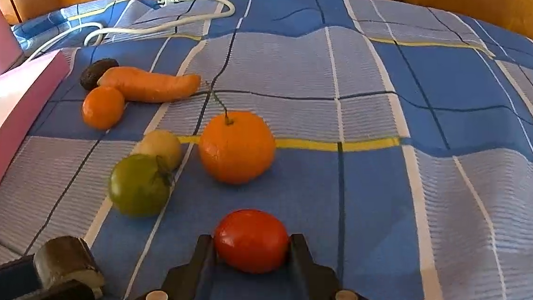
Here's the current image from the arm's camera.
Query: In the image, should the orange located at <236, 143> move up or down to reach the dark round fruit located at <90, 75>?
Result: up
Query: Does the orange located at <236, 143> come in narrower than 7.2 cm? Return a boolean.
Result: true
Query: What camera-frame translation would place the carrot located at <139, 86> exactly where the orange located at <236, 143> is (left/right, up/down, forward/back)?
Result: right 8.1 cm / down 5.2 cm / back 7.1 cm
